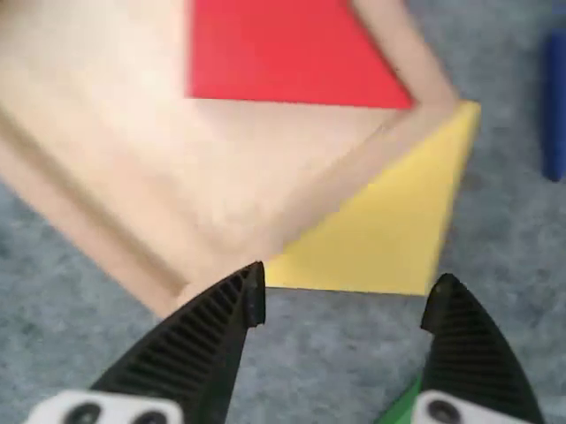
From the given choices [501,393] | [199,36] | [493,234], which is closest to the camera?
[501,393]

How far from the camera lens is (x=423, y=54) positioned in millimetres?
129

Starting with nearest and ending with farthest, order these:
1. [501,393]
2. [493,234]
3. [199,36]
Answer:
[501,393] → [199,36] → [493,234]

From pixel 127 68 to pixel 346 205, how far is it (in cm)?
8.7

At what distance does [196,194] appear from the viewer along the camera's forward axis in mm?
146

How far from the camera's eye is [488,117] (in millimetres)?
142

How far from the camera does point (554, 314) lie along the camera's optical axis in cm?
17.2

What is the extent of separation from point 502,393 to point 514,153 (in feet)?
0.322

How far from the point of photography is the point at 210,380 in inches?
3.31

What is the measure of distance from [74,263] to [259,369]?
0.087 metres

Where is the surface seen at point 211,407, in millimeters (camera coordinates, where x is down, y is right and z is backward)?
(42, -14, -85)

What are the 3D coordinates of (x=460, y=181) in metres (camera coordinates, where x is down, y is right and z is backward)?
(-0.010, 0.068, -0.150)

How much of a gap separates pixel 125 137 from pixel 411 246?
0.110 meters

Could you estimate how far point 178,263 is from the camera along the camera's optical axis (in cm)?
15.5

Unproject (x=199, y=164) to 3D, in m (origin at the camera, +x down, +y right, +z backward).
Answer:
(-0.015, -0.028, -0.142)

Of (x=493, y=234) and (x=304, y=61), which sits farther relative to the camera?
(x=493, y=234)

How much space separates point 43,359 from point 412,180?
6.42 inches

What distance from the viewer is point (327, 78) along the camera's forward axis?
127 mm

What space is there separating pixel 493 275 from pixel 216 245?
112 millimetres

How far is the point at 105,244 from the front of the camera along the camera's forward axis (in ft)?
0.493

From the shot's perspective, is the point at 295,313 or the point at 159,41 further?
the point at 295,313

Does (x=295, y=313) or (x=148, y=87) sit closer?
(x=148, y=87)

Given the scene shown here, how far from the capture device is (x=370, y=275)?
0.502 ft
